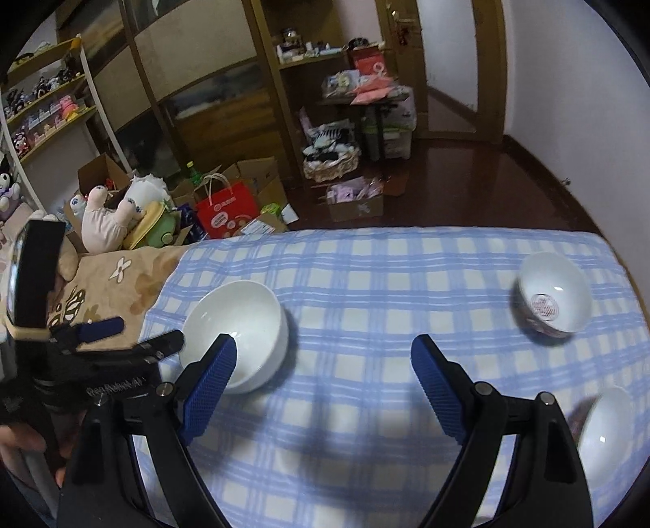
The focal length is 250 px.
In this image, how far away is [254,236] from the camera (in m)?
0.445

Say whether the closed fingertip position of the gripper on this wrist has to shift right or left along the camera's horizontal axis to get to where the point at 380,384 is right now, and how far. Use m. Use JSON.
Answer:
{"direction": "right", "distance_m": 0.055}

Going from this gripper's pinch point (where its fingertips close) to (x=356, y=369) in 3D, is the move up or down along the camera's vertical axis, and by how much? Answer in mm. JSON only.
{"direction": "down", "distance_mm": 66}

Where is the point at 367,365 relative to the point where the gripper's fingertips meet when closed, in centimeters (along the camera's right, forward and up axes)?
(4.3, 11.3, -6.3)

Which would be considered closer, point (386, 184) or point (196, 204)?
point (196, 204)

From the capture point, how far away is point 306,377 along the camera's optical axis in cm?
24.6

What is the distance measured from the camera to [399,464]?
16.4cm

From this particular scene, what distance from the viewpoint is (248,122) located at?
3.601ft

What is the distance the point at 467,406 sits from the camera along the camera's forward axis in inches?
2.41

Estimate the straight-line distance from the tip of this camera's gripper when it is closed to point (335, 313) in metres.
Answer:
0.160

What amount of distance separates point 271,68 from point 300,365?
1.161 m

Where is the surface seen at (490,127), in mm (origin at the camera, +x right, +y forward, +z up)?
(1266, 1362, 1076)

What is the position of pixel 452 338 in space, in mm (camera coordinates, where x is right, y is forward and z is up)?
(140, 240, -75)

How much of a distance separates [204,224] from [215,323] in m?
0.733

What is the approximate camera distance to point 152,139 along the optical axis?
3.864ft

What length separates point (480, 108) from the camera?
1.269 m

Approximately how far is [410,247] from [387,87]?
2.739ft

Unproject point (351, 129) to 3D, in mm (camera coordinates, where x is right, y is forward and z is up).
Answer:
(146, 1200, 754)

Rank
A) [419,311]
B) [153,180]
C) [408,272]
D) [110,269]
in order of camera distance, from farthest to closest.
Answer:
[153,180], [110,269], [408,272], [419,311]

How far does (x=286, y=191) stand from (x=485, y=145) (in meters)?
1.555

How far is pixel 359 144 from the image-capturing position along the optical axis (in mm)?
1328

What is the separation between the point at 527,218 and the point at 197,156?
6.098 feet

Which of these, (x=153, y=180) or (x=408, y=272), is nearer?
(x=408, y=272)

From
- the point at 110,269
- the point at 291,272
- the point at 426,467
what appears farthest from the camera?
the point at 110,269

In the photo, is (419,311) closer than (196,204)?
Yes

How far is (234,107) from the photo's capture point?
1048 mm

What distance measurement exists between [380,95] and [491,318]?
88.1cm
